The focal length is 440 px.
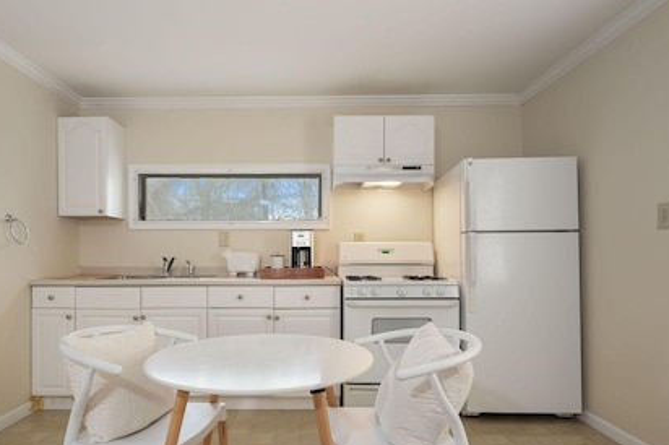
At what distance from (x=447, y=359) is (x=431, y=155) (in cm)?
236

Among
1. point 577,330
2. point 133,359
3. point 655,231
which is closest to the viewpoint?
point 133,359

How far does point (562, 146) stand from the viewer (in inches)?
129

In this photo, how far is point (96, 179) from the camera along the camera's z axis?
10.9ft

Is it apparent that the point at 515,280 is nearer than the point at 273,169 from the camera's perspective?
Yes

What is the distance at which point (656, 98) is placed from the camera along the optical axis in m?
2.44

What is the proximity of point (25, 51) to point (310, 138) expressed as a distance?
2082mm

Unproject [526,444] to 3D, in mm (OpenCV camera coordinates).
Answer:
(1109, 1294, 2554)

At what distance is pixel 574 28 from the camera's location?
2815 millimetres

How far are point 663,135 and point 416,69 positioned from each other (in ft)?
5.04

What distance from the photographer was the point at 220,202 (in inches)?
147

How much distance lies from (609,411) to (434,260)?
150 centimetres

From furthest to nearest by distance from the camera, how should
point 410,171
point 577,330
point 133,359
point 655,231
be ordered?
point 410,171 > point 577,330 > point 655,231 > point 133,359

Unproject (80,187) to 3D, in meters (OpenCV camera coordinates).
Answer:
(-1.98, -0.27, 3.31)

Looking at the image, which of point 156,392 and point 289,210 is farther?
point 289,210

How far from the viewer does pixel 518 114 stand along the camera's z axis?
12.8 feet

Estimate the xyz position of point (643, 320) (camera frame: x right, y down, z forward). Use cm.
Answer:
(165, 54, 245)

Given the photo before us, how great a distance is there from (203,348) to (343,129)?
2228 mm

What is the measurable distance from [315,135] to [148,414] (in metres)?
2.72

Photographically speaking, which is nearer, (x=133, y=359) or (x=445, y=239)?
(x=133, y=359)

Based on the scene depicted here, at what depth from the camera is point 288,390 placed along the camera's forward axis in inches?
46.9

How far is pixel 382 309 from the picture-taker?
299 cm

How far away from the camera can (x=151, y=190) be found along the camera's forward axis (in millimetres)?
3721
